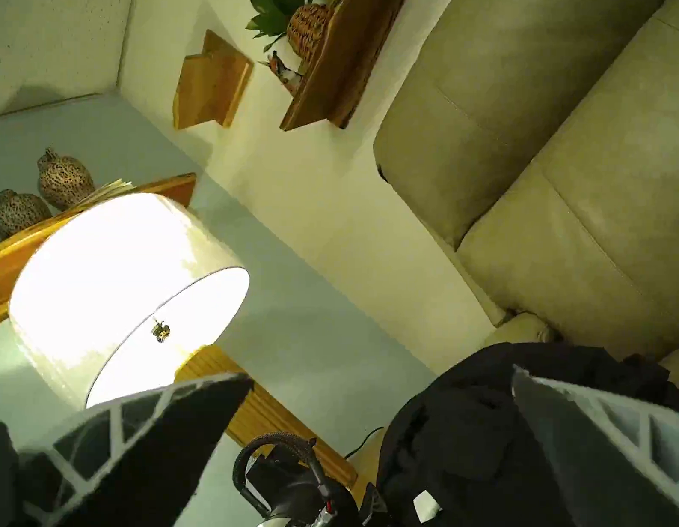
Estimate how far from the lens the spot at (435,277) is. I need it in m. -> 1.49 m
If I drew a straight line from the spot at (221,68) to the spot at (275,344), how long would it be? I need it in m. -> 1.01 m
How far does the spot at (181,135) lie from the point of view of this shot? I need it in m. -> 1.88 m
